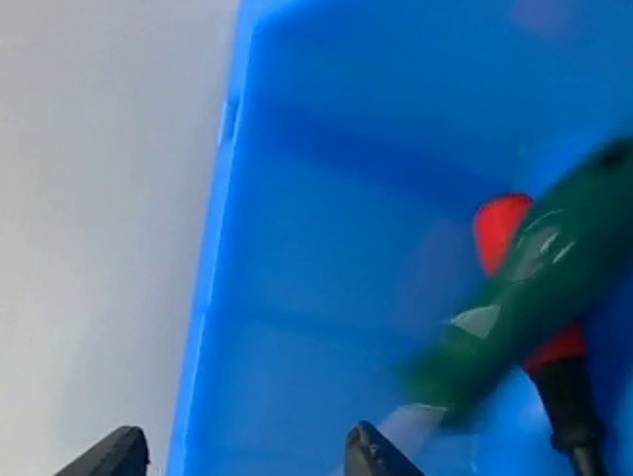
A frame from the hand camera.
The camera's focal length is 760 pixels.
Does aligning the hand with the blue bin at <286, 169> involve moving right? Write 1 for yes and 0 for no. 1
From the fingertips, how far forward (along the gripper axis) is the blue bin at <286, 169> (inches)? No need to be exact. 3in.
